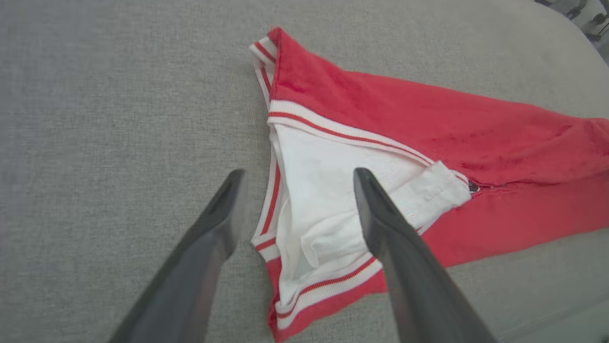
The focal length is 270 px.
**Question:** depth check: the point at column 97, row 139 beyond the point at column 225, row 82? (Y/N)
**Answer:** N

**Question:** The point at column 524, row 231 is how far from the camera? Measure in cm.
**Answer:** 25.3

**Question:** In this image, is the point at column 222, row 119 over 40 centimetres away from the camera? (Y/N)
**Answer:** N

